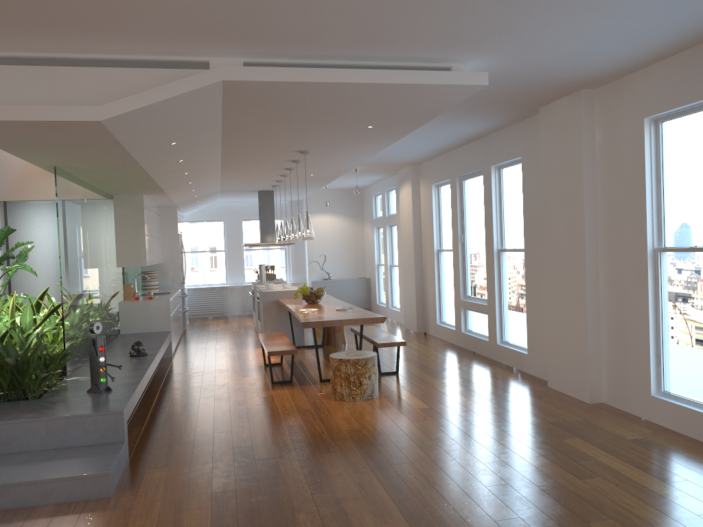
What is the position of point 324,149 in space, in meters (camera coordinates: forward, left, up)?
(6.74, 0.30, 1.26)

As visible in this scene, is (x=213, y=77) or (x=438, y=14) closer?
(x=438, y=14)

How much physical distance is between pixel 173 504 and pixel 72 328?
285 centimetres

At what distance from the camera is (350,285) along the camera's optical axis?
43.4 ft

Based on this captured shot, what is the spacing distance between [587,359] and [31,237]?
7517 millimetres

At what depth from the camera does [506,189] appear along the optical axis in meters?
7.14

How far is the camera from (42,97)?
12.3ft

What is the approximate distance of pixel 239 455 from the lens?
14.1 ft

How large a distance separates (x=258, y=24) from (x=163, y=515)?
9.12ft

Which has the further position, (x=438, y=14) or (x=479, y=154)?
(x=479, y=154)

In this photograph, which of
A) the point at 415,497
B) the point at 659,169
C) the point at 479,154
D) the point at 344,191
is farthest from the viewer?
the point at 344,191

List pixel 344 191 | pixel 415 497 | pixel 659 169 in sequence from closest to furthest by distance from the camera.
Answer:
pixel 415 497 < pixel 659 169 < pixel 344 191

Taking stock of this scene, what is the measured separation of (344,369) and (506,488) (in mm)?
2348

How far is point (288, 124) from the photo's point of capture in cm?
529

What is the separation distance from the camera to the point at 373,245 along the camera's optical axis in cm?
1289

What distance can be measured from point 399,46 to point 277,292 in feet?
18.4

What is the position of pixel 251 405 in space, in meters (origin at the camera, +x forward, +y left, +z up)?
(5.69, 0.93, -1.32)

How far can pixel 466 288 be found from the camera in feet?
27.2

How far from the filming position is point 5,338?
5.23 metres

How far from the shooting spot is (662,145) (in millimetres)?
4622

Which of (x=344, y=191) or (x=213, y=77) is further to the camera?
(x=344, y=191)

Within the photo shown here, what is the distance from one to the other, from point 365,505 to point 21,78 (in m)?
3.25

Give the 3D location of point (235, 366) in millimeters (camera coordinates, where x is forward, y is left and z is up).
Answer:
(7650, 1462, -1290)
